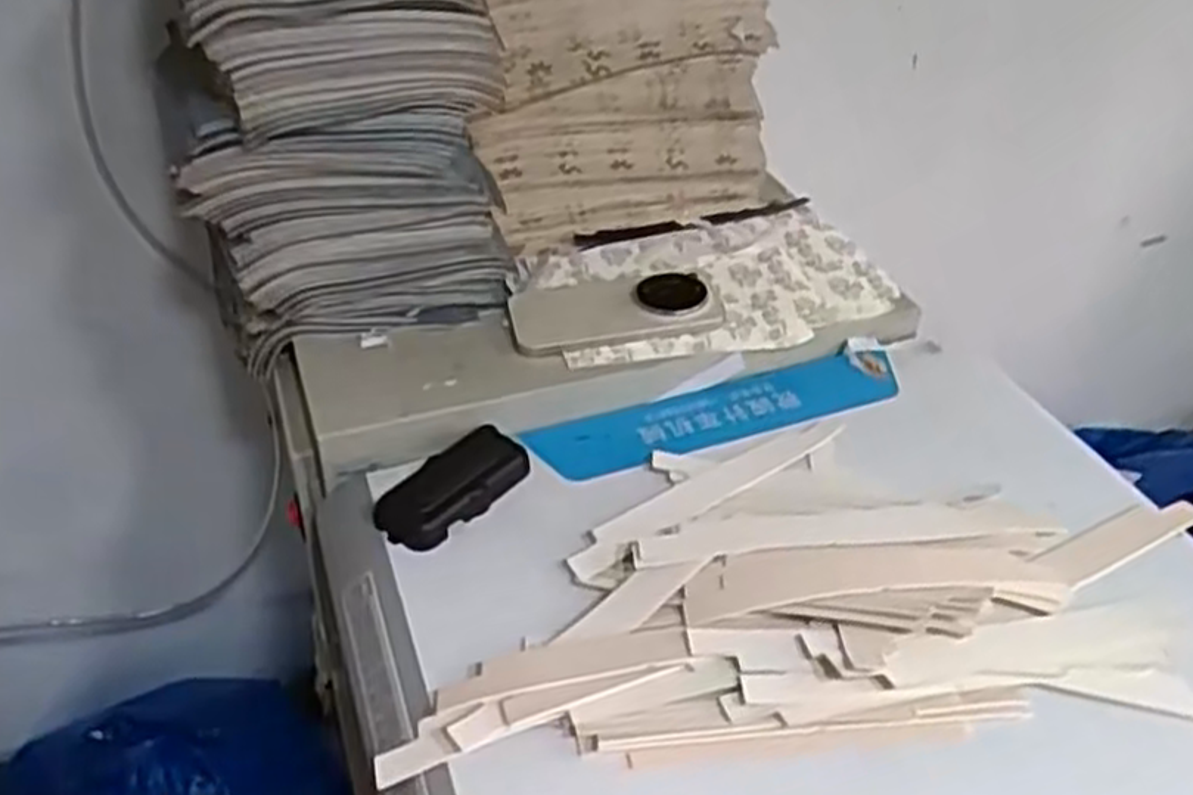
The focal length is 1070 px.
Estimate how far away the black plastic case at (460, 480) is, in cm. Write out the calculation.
Opposite edges: (389, 541), (515, 441)
Real span ≈ 10.9 cm
Span in pixels = √((515 − 389)² + (541 − 441)²) = 161 px
Depth = focal length × real span / span in pixels = 1070 × 10.9 / 161 = 72.4 cm
